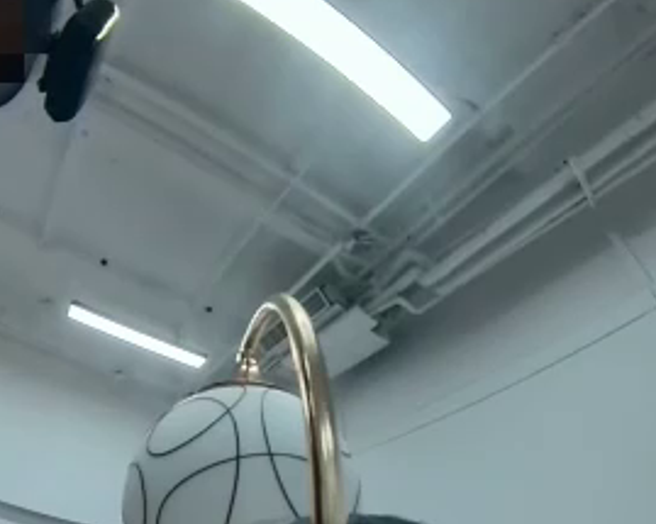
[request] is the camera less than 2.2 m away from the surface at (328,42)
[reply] Yes.
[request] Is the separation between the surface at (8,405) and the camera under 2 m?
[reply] No.
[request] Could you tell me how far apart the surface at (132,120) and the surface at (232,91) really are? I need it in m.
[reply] 0.68 m.
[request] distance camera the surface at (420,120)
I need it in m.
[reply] 1.64 m.
